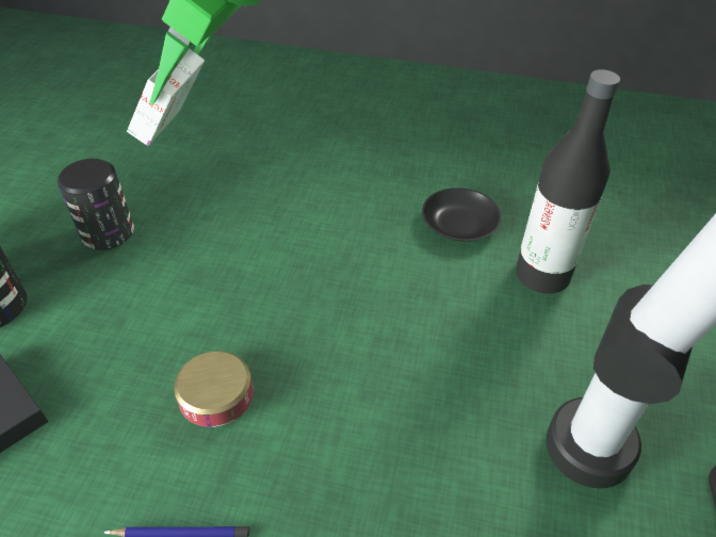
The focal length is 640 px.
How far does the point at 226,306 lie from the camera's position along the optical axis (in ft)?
2.768

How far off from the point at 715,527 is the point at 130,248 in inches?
31.15

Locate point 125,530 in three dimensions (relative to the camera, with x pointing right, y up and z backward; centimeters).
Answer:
(-22.8, -25.7, -63.3)

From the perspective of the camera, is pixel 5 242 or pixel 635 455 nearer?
pixel 635 455

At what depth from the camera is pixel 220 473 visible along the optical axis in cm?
68.4

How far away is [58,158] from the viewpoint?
105.9 cm

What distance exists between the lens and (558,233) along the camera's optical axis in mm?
785

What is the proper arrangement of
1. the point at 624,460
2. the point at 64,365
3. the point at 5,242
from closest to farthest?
the point at 624,460
the point at 64,365
the point at 5,242

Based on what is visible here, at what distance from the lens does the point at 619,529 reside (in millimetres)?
646

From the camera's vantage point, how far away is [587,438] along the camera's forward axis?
652 millimetres

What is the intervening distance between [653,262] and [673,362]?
430mm

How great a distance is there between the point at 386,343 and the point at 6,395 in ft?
1.430

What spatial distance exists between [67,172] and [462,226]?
55.2cm

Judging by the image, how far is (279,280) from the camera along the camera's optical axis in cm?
87.5

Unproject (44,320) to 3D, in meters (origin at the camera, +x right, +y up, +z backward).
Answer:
(-0.401, -0.066, -0.826)

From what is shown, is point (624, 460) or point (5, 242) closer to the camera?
point (624, 460)

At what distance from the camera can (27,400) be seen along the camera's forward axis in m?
0.713
